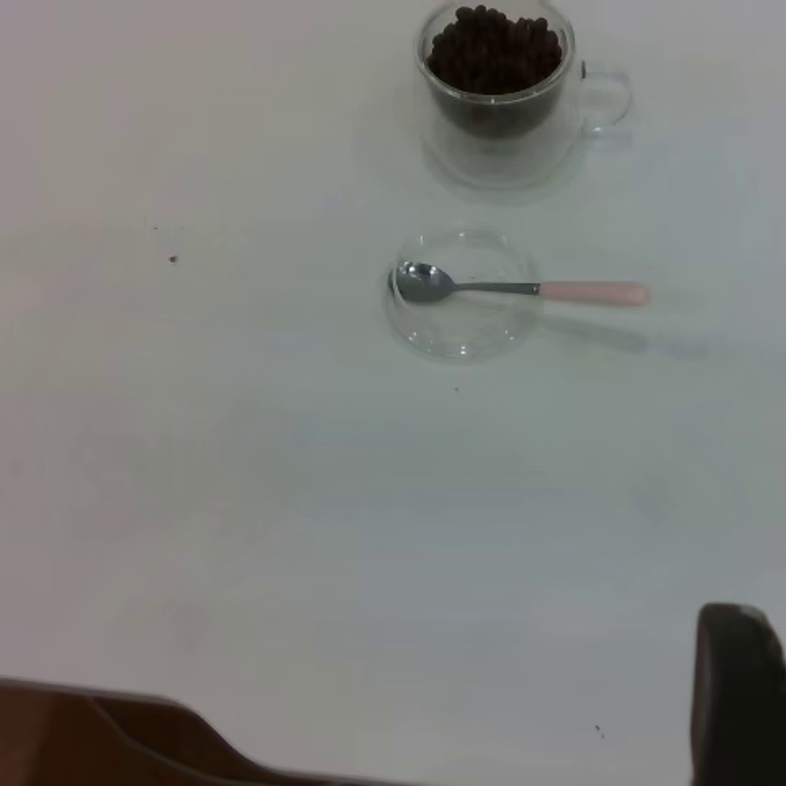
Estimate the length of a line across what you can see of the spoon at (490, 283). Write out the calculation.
Real size ≈ 13.8 cm
Edge pixels: (395, 283), (642, 285)
Size in the image = sqrt((642 - 395)^2 + (285 - 283)^2) = 247 px
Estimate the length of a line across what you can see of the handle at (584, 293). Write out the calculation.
Real size ≈ 6.1 cm
Edge pixels: (539, 293), (649, 293)
Size in the image = 649 - 539 = 110 px
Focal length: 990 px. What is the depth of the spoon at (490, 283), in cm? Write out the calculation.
Distance from the camera = focal length * real size / size in the image = 990 * 13.8 / 247 = 55.3 cm
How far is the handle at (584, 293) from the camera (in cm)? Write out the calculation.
Distance from the camera = focal length * real size / size in the image = 990 * 6.1 / 110 = 54.9 cm
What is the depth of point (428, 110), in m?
0.619
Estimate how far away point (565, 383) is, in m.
0.528
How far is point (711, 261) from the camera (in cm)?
56.4
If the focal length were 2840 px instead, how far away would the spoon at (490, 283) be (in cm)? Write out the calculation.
Distance from the camera = focal length * real size / size in the image = 2840 * 13.8 / 247 = 158.7 cm
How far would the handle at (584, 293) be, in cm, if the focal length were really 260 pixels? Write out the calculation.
Distance from the camera = focal length * real size / size in the image = 260 * 6.1 / 110 = 14.4 cm
